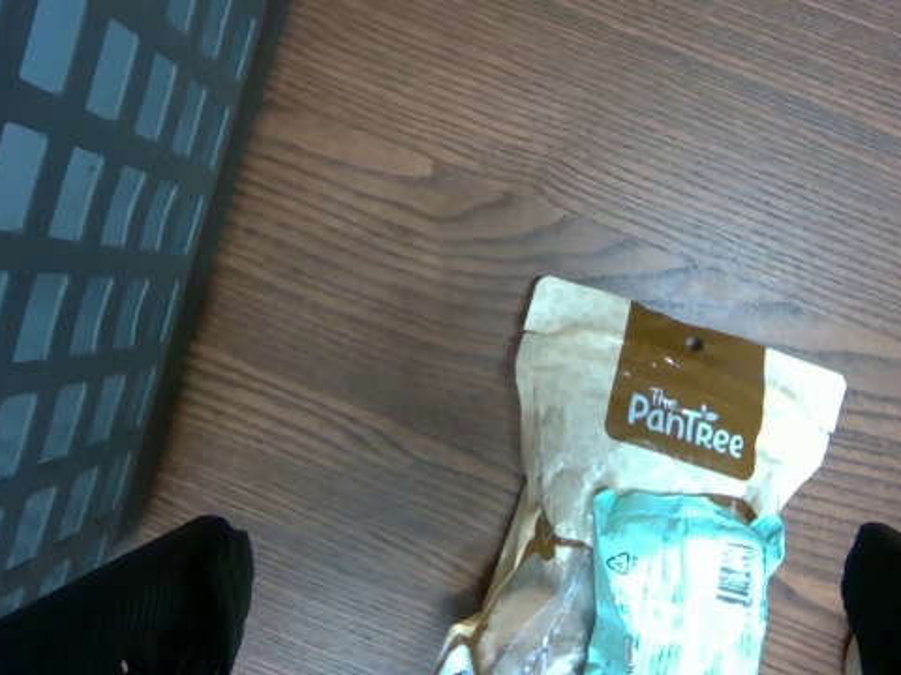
Measured along the approach axis, the fingertips are short of the brown snack bag at x=669, y=409 by 0.148 m.
In the pointing direction, the distance still to close between the jaws and the barcode at x=734, y=582 is 0.100 m.
To reach the barcode at x=734, y=582, the hand has to go right.
To be in line with the brown snack bag at x=669, y=409, the fingertips should slide 0.057 m right.
